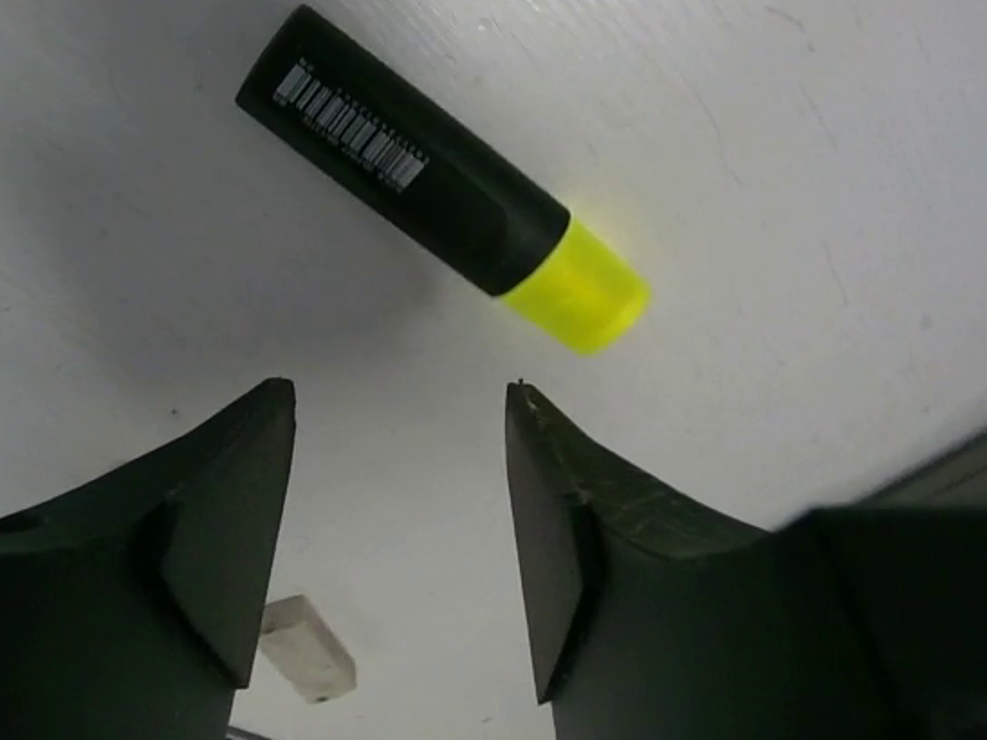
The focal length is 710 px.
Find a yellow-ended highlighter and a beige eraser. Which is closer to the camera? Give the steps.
Yellow-ended highlighter: pixel (316, 89), depth ~ 13.6 cm
Beige eraser: pixel (296, 639), depth ~ 25.1 cm
Comparison: 13.6 < 25.1
Answer: yellow-ended highlighter
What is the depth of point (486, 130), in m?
0.16
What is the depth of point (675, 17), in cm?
14.8
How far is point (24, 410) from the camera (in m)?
0.19
